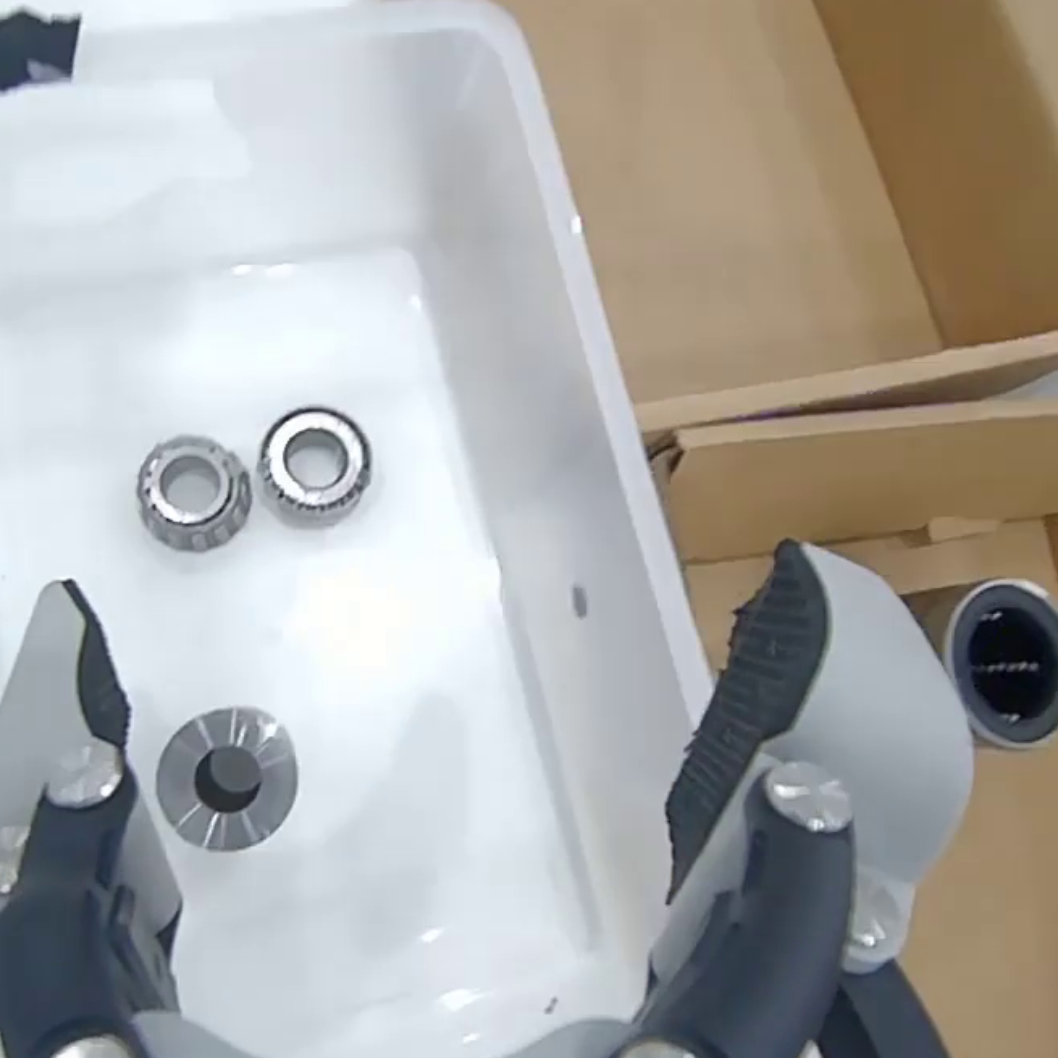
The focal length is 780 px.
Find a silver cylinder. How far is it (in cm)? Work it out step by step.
Pixel: (1008, 645)
Edge pixels: (975, 585), (1051, 737)
Apparent size = √((1051 − 975)² + (737 − 585)²) = 170 px
Physical size ≈ 5.0 cm
Distance from the camera = focal length × physical size ÷ apparent size = 780 × 5.0 ÷ 170 = 22.9 cm
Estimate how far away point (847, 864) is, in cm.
7.4
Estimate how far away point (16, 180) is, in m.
0.214
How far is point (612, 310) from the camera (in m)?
0.294
